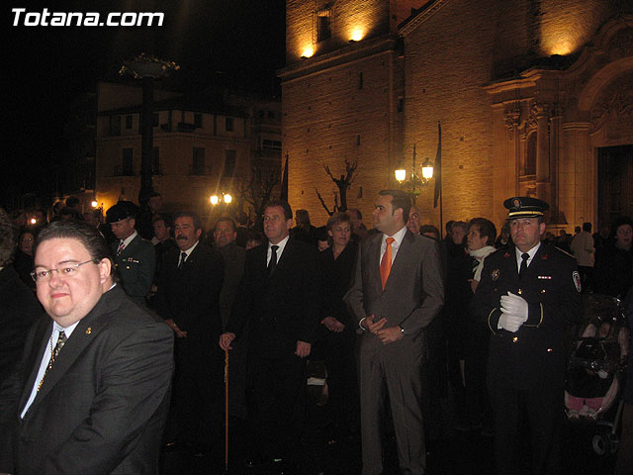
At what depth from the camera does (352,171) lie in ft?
97.1

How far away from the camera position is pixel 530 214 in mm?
4660

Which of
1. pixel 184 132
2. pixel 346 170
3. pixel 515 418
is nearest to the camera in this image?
pixel 515 418

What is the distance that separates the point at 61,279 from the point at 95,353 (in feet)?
1.09

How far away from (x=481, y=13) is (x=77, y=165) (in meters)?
40.9

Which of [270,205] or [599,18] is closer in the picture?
[270,205]

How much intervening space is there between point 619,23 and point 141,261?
60.3ft

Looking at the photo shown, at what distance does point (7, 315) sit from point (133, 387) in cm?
116

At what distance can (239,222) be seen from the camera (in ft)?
51.9

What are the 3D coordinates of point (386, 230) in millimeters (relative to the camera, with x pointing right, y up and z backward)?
(592, 63, -5266)

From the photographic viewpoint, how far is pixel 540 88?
21.1 metres

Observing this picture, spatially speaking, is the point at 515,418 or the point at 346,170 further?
the point at 346,170

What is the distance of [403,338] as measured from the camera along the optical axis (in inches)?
197

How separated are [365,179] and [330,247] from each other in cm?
2209

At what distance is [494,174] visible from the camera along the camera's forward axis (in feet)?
76.3

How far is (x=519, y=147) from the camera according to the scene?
22172 millimetres

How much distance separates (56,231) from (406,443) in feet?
11.2

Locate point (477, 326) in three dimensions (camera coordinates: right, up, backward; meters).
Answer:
(1.70, -0.93, -6.55)

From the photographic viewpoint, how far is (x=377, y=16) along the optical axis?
28859 millimetres

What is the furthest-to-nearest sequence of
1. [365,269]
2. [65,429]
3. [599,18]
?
[599,18] → [365,269] → [65,429]

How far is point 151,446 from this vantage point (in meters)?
2.52

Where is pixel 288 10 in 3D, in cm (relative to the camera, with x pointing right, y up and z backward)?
(-155, 1246, -3406)

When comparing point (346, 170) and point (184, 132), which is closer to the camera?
point (346, 170)
